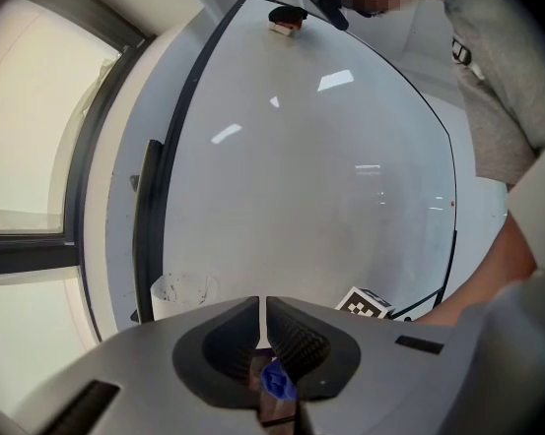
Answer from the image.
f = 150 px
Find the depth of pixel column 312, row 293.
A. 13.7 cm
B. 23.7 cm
B
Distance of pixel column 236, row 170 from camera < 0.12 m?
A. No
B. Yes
A
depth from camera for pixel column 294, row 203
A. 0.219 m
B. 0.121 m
A
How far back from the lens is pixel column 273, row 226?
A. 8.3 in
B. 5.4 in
A
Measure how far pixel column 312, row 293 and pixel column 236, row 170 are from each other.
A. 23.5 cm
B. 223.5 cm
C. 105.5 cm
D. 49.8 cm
A
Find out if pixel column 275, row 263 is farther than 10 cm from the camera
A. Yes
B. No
A
